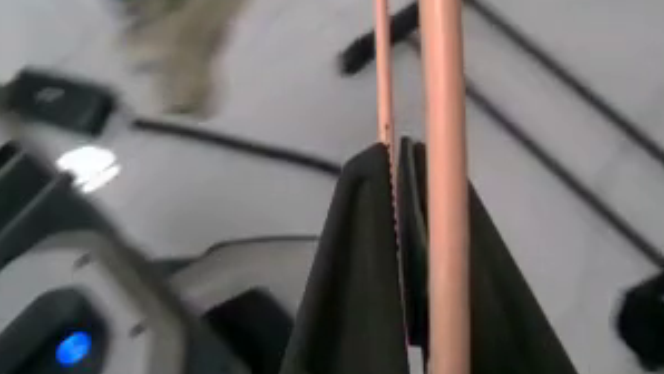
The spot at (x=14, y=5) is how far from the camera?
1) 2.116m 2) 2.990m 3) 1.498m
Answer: 3) 1.498m
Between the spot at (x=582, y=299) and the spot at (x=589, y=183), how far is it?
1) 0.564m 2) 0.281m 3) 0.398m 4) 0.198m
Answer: 4) 0.198m
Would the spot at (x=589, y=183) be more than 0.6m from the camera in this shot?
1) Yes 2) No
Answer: 1) Yes
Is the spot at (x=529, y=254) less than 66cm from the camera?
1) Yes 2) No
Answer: 2) No
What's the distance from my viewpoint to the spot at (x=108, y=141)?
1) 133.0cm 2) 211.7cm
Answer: 1) 133.0cm
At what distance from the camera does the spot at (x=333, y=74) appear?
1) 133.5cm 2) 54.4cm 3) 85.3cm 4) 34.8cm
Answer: 1) 133.5cm
